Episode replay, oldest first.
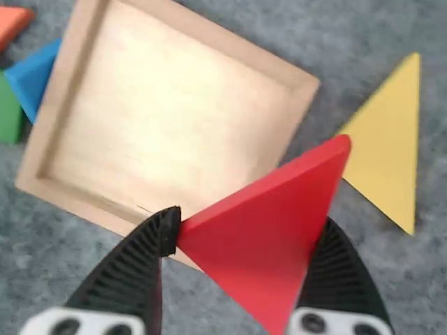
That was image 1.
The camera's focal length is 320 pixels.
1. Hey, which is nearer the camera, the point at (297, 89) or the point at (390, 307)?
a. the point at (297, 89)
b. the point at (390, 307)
a. the point at (297, 89)
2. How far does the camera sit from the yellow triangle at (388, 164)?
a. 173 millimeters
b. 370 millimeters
a. 173 millimeters
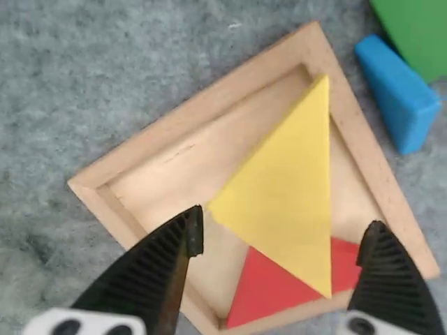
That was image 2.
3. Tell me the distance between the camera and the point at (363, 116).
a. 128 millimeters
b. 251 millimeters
a. 128 millimeters
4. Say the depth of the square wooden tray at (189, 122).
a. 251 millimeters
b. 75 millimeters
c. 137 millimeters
c. 137 millimeters
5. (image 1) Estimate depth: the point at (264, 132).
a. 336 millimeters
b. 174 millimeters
b. 174 millimeters
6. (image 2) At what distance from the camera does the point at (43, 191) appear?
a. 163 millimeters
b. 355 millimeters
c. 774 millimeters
a. 163 millimeters
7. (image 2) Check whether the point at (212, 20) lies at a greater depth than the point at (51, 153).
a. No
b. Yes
a. No
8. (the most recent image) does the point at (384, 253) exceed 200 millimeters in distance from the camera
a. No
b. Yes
a. No
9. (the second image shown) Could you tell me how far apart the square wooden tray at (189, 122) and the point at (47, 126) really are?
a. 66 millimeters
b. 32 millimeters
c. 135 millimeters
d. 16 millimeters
a. 66 millimeters
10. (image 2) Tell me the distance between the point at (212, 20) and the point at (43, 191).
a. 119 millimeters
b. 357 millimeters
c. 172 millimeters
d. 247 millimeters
a. 119 millimeters
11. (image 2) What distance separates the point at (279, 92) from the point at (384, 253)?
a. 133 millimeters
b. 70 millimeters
b. 70 millimeters
